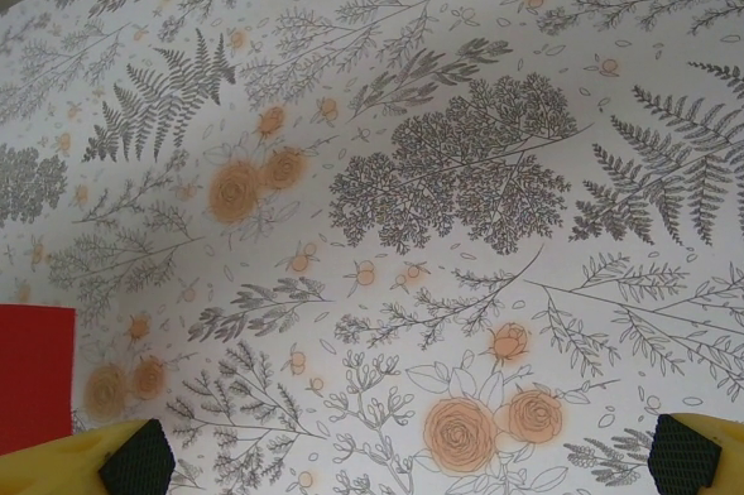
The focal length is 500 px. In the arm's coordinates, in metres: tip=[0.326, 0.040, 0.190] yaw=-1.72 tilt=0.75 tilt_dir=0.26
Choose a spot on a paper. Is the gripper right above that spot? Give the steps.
Paper: at (403, 224)
Going straight down, the gripper lands at: (527, 396)
Gap right in the image ~ -0.066 m
Gap up in the image ~ 0.100 m
Image right, in the arm's axes = (cos(yaw), sin(yaw)) = (cos(-1.72), sin(-1.72)) = (-0.149, -0.989)
Image up, in the arm's axes = (-sin(yaw), cos(yaw)) = (0.989, -0.149)
Move = gap right * image right + gap up * image up = -0.066 * (-0.149, -0.989) + 0.100 * (0.989, -0.149) = (0.109, 0.050) m
Goal = tip + move = (0.326, 0.040) + (0.109, 0.050) = (0.435, 0.090) m
Length of the move = sqrt(0.109**2 + 0.050**2) = 0.120 m
Lined up (within 0.02 m)? 0.120 >= 0.02, so no
